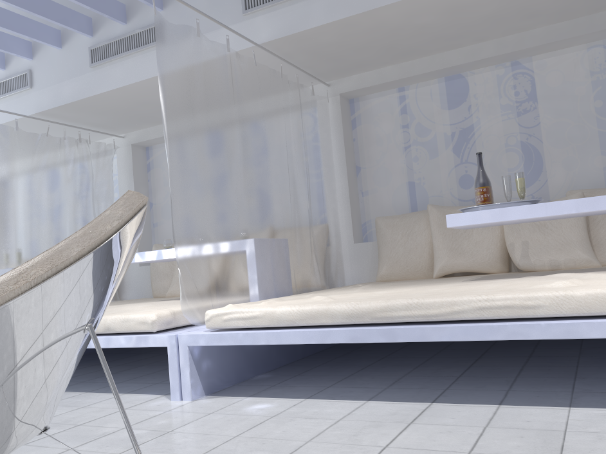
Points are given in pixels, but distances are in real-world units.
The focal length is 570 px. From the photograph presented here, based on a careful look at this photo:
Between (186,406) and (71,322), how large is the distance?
1.43m

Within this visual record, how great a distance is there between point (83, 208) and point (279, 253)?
2318 mm

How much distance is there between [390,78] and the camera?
4286 millimetres

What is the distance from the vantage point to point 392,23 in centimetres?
352

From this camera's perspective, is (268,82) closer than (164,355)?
Yes

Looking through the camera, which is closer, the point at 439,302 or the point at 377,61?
the point at 439,302

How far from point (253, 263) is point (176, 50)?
1223mm

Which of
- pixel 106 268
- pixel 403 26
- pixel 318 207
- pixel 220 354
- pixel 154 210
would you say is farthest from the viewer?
pixel 154 210

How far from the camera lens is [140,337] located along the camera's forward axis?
2.70 metres

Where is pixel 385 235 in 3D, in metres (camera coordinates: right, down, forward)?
(0.60, 0.06, 4.16)

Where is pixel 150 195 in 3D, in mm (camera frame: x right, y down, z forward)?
(-1509, -315, 5612)

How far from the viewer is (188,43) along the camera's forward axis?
292cm

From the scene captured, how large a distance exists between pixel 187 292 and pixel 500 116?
2669 mm

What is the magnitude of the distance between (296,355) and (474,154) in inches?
78.1

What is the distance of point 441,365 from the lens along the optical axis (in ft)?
9.49

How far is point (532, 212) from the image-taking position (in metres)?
2.67

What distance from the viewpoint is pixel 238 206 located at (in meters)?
3.22

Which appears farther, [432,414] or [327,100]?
[327,100]

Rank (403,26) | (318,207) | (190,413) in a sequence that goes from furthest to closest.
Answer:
1. (318,207)
2. (403,26)
3. (190,413)

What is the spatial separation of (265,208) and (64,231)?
222 cm

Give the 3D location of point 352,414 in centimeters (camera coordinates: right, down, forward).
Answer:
(18, 69, 210)

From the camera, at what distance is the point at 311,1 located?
348cm

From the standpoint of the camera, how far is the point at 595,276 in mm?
2299
